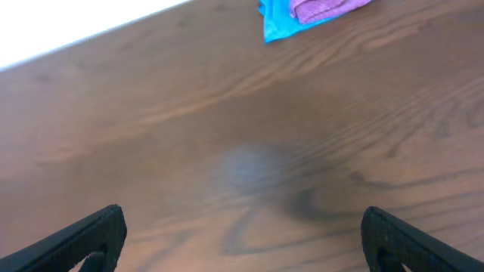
How far is the purple cloth located at (x=316, y=13) from where the picture was taken?
a. 13.5 cm b. 43.2 cm c. 77.3 cm d. 24.2 cm
b.
Can you tell me the distance from the gripper's fingers to the blue cloth located at (x=283, y=26)?
a. 196.4 cm b. 92.0 cm c. 43.0 cm d. 20.1 cm
c.
Report the horizontal and vertical correction that brings the gripper in line with the purple cloth located at (x=316, y=13).
a. left 13.3 cm, down 8.7 cm b. left 13.3 cm, up 8.7 cm c. right 13.3 cm, down 8.7 cm d. right 13.3 cm, up 8.7 cm
d.
